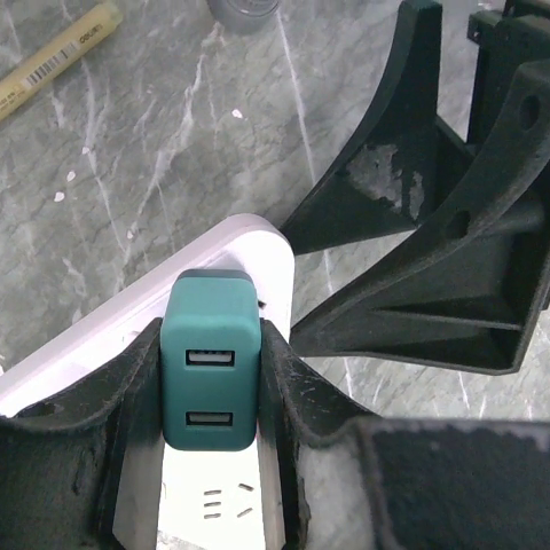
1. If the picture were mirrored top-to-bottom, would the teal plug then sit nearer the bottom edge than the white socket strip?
no
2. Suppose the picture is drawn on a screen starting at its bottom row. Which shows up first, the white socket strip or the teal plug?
the teal plug
